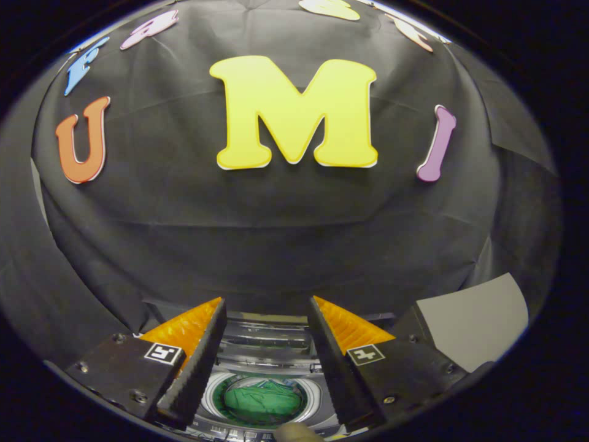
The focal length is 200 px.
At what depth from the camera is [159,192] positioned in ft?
1.273

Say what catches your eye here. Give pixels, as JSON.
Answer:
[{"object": "washing machine", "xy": [266, 350]}]

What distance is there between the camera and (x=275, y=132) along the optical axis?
34.6 centimetres

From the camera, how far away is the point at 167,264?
0.512 metres

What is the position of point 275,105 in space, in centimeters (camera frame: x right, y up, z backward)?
(-3.0, 25.7, -32.1)

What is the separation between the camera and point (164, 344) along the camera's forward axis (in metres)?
0.059

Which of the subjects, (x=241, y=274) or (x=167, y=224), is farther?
(x=241, y=274)

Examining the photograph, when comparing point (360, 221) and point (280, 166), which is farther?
point (360, 221)

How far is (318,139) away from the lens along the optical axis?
37.0 centimetres

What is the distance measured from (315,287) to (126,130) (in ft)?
2.500

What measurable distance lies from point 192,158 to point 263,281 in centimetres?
44.5

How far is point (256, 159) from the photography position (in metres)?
0.369

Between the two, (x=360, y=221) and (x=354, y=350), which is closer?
(x=354, y=350)

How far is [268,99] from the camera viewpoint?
0.312 meters

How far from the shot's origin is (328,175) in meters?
0.418

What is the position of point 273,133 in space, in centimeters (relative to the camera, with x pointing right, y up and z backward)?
(-3.7, 19.5, -34.8)

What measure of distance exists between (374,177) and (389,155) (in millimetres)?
76

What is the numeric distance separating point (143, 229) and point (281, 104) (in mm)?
508
